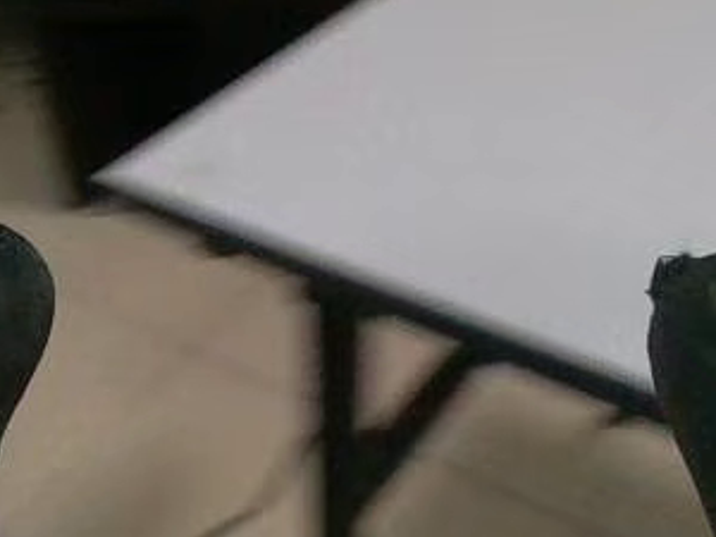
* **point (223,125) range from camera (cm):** 40.2
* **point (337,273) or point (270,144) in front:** point (337,273)
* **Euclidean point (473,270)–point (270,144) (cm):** 10.9
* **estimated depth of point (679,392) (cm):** 9.7
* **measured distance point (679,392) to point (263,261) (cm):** 25.6
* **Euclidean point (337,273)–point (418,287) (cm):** 2.9
